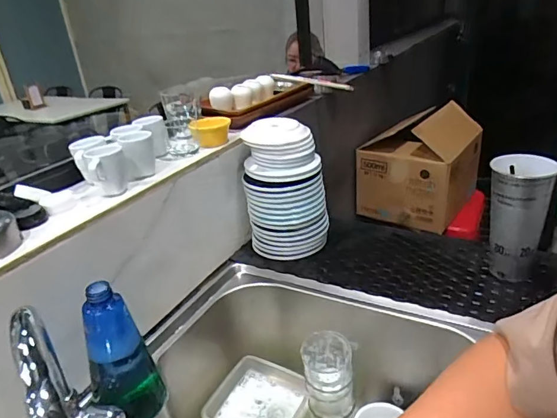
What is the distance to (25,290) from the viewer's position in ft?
1.580

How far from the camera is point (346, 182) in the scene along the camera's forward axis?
126.4cm

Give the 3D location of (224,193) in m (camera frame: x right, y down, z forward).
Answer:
(-0.096, -0.027, 0.782)

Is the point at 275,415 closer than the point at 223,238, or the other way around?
the point at 275,415

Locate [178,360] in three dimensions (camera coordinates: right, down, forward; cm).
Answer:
(-16.3, 24.6, 72.1)

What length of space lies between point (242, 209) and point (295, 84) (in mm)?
346

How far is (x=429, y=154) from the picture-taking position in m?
1.199

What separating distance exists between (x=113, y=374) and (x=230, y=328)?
0.884 feet

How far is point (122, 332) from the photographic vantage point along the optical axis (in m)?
0.494

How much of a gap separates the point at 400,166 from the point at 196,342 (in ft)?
2.449

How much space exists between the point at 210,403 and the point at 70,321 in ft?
0.947

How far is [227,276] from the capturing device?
0.763 m

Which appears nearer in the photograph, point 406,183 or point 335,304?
point 335,304

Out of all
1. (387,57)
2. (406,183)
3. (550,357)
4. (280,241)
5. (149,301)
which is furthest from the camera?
(387,57)

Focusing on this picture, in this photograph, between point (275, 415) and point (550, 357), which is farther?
point (275, 415)

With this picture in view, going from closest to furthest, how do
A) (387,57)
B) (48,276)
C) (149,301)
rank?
(48,276), (149,301), (387,57)

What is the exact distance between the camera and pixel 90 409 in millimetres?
478

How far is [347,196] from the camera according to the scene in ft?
4.203

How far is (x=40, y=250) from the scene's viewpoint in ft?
1.586

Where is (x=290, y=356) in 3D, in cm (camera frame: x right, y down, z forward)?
(2.1, 25.9, 77.9)

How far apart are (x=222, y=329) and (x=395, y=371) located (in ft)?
0.959

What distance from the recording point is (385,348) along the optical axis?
0.698 meters

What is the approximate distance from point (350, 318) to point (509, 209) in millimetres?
284
